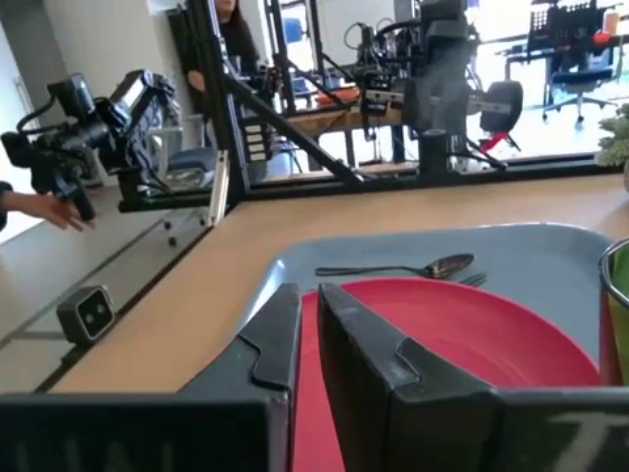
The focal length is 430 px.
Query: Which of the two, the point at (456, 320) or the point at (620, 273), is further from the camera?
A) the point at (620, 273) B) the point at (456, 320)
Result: B) the point at (456, 320)
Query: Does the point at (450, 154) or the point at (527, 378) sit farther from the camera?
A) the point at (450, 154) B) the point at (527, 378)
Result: A) the point at (450, 154)
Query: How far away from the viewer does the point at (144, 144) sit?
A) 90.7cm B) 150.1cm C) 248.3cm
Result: A) 90.7cm
